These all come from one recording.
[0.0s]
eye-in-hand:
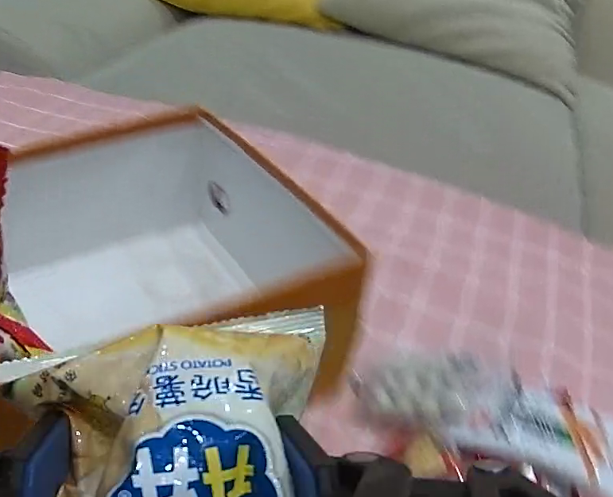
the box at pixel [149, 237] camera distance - 19.4 inches
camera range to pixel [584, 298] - 19.7 inches
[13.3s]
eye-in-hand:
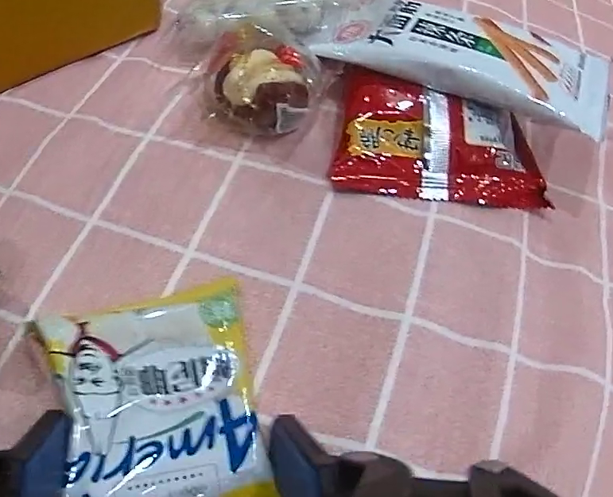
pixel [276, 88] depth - 8.5 inches
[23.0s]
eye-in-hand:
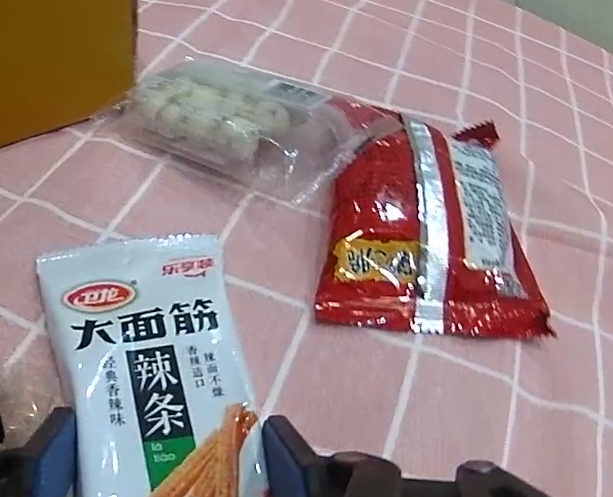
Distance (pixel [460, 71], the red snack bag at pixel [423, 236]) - 6.8 inches
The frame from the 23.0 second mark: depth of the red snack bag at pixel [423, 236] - 8.0 inches
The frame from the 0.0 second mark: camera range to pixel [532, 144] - 29.0 inches
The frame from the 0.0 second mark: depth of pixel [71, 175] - 16.5 inches
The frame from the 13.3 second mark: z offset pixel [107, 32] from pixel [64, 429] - 5.1 inches
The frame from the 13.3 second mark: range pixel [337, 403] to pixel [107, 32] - 7.7 inches
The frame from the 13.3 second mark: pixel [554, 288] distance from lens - 8.0 inches
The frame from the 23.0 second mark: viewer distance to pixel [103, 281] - 6.3 inches
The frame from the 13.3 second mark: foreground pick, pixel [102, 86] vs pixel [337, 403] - pixel [337, 403]
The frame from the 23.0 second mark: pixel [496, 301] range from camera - 7.9 inches
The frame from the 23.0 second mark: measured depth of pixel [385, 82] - 12.1 inches
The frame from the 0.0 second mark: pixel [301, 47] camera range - 35.1 inches
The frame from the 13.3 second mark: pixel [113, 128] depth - 9.0 inches
